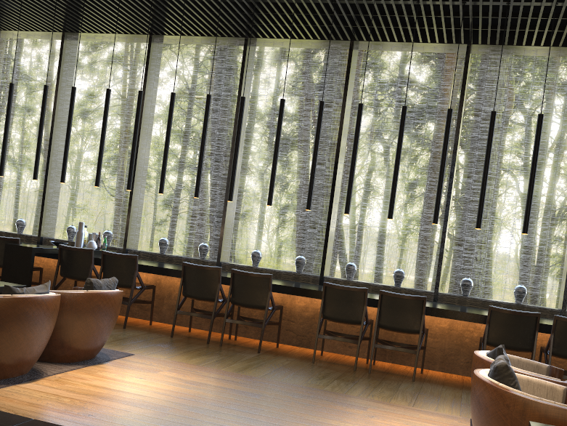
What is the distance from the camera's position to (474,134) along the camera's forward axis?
8.20 meters

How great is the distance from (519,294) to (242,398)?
4625 mm

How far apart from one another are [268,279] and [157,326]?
168cm

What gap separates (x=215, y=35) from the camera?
9247mm

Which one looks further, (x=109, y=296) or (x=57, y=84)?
(x=57, y=84)

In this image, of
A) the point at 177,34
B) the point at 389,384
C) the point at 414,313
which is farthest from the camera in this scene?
the point at 177,34

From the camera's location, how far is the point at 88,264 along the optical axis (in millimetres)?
7351

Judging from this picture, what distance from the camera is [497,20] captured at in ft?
26.3

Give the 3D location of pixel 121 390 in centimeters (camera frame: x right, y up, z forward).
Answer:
(-112, -123, 438)

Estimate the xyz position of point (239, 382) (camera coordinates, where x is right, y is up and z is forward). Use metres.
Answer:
(-0.36, -1.37, 5.09)

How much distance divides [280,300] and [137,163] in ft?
11.3

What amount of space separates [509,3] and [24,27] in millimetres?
7070

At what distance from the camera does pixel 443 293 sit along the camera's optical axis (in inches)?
321

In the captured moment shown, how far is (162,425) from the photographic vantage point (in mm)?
3706

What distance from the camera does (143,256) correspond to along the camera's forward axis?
370 inches

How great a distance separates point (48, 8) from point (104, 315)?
5.59 m

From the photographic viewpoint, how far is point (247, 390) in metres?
4.86

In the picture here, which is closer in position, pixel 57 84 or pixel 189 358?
pixel 189 358

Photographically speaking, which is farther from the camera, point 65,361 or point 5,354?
point 65,361

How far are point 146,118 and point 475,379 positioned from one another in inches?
289

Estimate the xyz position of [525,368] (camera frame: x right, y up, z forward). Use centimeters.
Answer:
(168, -108, 442)

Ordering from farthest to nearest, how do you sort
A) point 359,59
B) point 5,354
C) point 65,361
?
1. point 359,59
2. point 65,361
3. point 5,354

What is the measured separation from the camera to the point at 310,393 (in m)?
5.03
